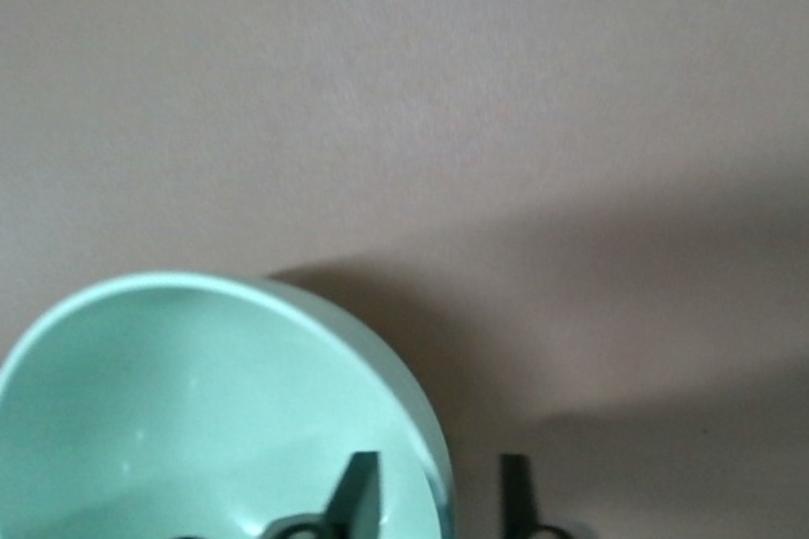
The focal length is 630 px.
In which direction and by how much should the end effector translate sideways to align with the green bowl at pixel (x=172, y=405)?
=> 9.0 centimetres to the left
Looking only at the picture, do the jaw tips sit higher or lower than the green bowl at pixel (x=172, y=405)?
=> lower
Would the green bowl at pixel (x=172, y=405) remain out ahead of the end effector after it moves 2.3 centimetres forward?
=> yes
